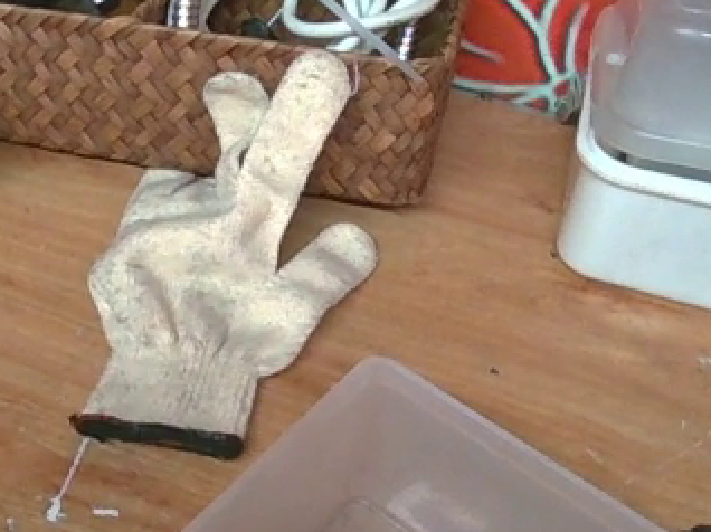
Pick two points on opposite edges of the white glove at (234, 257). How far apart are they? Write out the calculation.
Real size: about 18.7 cm
Edge pixels: (108, 439), (350, 92)
Size in the image = sqrt((350 - 108)^2 + (439 - 92)^2) = 423 px
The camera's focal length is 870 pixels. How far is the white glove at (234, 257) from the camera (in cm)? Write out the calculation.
Distance = focal length * real size / size in the image = 870 * 18.7 / 423 = 38.5 cm
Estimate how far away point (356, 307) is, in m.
0.409
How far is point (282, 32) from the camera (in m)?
0.461
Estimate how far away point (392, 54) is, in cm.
39.1
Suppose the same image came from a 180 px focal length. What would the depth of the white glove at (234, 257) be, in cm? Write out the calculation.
Distance = focal length * real size / size in the image = 180 * 18.7 / 423 = 8.0 cm
